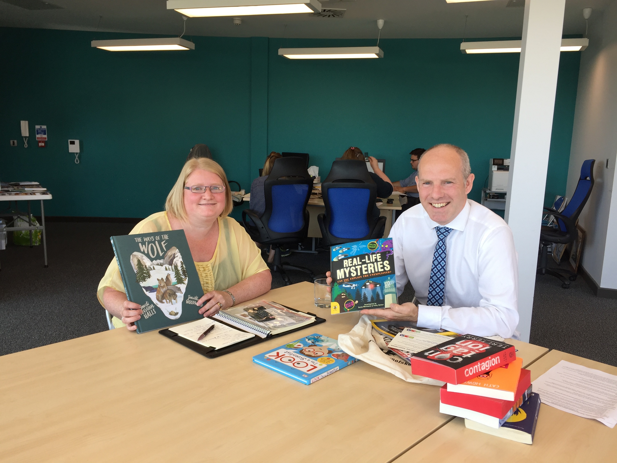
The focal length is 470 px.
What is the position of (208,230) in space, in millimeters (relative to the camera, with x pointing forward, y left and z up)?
(2072, 437, 6)

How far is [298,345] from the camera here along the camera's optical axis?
150 cm

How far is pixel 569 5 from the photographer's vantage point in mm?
5516

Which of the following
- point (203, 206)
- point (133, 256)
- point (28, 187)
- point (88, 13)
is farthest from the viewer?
point (88, 13)

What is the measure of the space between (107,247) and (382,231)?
395 centimetres

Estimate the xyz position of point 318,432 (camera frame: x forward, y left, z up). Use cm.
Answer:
(107, -2, -45)

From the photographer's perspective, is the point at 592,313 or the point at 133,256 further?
the point at 592,313

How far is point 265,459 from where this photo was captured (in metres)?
0.98

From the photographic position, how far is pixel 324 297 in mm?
1892

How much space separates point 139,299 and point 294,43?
7.11 metres

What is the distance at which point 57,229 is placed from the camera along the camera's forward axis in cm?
769

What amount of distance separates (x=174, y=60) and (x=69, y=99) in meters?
1.92

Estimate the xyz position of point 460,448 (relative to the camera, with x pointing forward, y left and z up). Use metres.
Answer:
(1.03, -0.33, -0.47)

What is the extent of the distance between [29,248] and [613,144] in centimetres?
699

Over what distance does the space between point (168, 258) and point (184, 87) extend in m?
7.18

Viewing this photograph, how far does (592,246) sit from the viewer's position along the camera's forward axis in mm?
5191

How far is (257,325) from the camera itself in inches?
64.6

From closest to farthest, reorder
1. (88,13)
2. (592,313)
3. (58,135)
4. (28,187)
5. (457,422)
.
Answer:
(457,422) → (592,313) → (28,187) → (88,13) → (58,135)

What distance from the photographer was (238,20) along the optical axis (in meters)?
6.66

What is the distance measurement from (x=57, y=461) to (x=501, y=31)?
757 centimetres

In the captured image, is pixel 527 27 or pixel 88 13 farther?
pixel 88 13

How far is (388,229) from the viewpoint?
18.6 ft

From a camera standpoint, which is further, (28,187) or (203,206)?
(28,187)
